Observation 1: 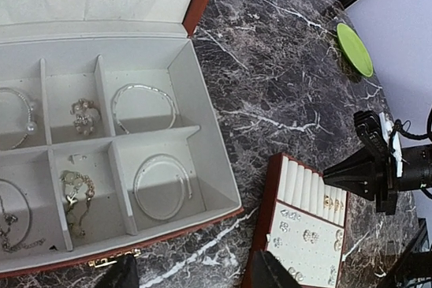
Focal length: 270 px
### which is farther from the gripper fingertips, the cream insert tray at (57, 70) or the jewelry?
the cream insert tray

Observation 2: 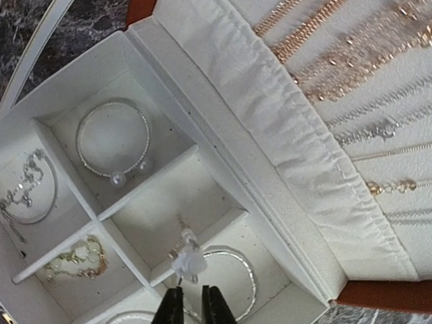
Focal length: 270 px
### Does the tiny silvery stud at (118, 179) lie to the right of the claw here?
no

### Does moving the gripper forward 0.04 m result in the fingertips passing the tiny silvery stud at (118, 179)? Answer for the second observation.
no

